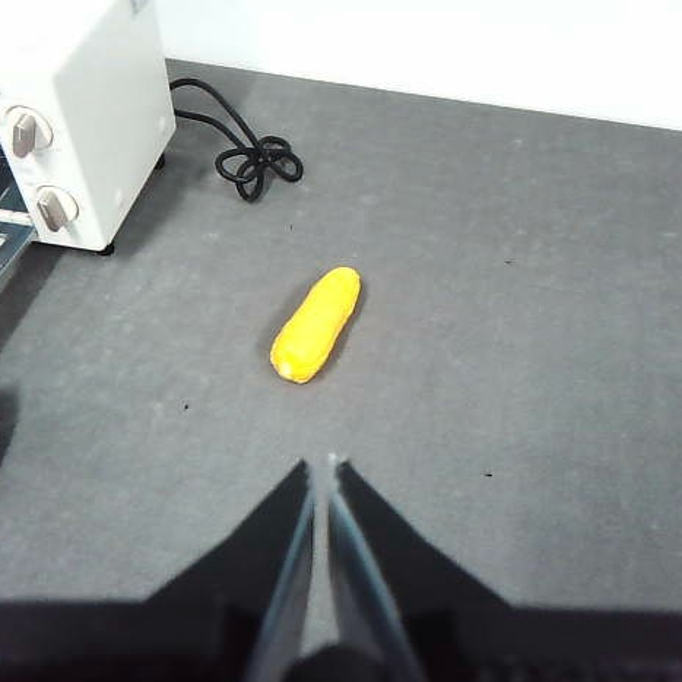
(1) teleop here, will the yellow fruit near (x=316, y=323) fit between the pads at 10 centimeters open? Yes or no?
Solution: Yes
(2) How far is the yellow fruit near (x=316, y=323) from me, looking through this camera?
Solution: Along the camera's viewing axis, the yellow fruit near (x=316, y=323) is 54.8 centimeters out.
